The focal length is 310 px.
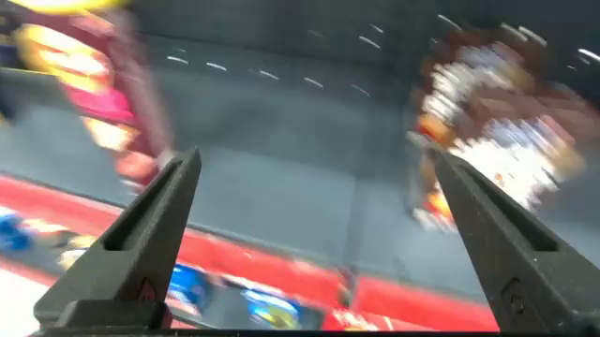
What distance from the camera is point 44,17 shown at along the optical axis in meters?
0.203

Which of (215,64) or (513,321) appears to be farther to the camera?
(215,64)

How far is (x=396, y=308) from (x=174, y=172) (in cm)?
25.6

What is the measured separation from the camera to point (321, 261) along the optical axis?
0.297m

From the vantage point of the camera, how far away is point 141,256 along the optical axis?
0.247 ft

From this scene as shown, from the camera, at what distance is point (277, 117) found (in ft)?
1.463

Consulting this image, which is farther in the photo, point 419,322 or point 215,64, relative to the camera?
point 215,64

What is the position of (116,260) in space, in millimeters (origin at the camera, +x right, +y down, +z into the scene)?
(-43, 22, 72)

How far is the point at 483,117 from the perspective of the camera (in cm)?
22.5

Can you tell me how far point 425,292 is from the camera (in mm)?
277

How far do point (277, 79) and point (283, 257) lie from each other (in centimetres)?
31.0

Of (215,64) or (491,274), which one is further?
(215,64)

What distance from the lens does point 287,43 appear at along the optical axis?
1.521 ft

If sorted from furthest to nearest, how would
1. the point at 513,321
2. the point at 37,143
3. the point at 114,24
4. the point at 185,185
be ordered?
the point at 37,143, the point at 114,24, the point at 185,185, the point at 513,321

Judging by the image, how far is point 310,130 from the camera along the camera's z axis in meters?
0.428

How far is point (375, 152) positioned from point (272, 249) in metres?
0.189

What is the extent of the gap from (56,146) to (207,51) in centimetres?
25.9

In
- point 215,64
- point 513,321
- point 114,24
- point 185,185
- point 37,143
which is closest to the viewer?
point 513,321

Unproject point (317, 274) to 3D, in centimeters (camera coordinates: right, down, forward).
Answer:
(1.9, 10.3, 29.5)

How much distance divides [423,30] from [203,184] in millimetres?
343

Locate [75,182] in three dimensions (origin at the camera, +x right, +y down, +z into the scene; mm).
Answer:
(-257, 16, 352)

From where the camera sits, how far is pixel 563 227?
12.71 inches

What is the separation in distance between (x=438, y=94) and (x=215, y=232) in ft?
0.982
